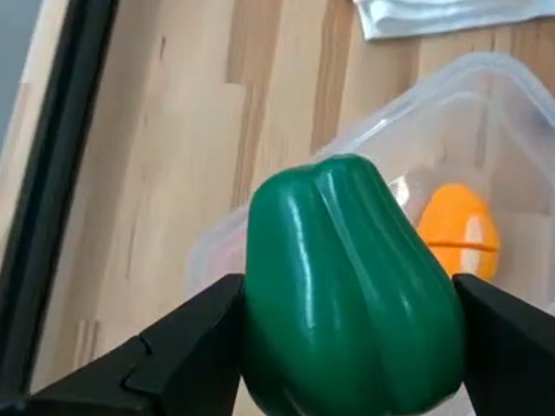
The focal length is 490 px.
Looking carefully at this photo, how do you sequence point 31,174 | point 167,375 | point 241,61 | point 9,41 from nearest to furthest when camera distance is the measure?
point 167,375 → point 31,174 → point 241,61 → point 9,41

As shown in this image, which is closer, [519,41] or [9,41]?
[519,41]

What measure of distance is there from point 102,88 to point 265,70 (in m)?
0.10

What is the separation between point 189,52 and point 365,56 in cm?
10.6

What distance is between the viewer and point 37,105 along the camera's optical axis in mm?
288

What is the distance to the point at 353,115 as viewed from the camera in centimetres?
29.1

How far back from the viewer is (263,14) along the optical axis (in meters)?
0.30

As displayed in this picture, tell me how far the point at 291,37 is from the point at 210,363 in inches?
10.10

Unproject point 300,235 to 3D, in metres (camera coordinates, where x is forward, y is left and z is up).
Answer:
(0.091, -0.004, -0.005)

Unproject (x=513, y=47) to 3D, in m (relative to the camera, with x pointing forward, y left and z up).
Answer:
(0.298, -0.149, 0.101)

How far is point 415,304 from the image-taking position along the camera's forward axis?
0.276ft

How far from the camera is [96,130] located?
0.956 feet

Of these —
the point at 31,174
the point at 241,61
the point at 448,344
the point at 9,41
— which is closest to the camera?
the point at 448,344

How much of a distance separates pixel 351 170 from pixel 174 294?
0.20 m

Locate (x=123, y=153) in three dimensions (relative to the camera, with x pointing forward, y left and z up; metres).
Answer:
(0.288, 0.088, 0.031)

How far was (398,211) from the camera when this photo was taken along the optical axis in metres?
0.10

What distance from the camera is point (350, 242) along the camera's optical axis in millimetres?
90

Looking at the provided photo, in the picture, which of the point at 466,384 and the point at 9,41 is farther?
the point at 9,41

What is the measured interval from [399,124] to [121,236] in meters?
0.17

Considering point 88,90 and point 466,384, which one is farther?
point 88,90

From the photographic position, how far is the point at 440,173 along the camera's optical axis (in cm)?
28.4

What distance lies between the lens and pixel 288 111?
0.29 m
